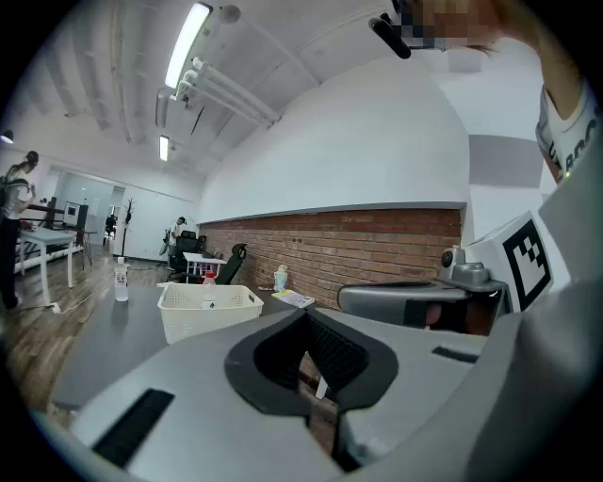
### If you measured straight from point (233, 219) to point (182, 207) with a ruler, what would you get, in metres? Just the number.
3.34

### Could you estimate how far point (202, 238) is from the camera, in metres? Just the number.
3.26

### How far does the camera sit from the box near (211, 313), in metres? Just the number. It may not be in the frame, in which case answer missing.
0.38

